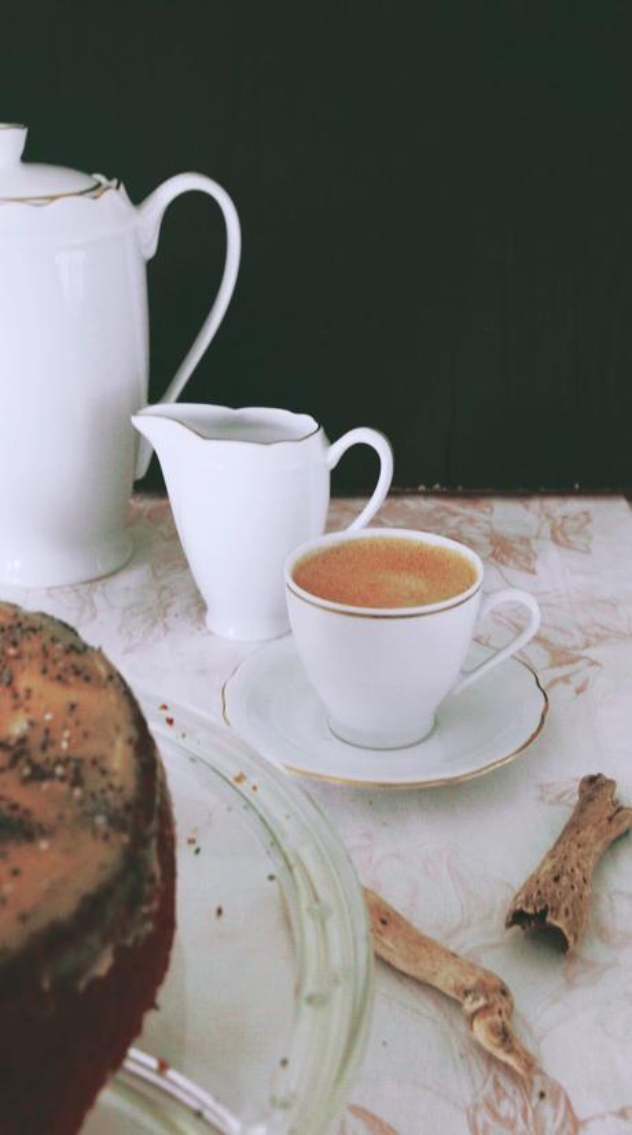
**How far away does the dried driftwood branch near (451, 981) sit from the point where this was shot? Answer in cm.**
73.2 centimeters

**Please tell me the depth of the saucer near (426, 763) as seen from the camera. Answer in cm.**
84.6 centimeters

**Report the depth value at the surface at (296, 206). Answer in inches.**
48.0 inches

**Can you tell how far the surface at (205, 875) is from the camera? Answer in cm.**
73.9 centimeters

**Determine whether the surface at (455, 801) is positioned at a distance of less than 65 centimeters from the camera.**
no

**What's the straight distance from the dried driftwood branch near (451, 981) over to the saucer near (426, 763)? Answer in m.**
0.132 meters

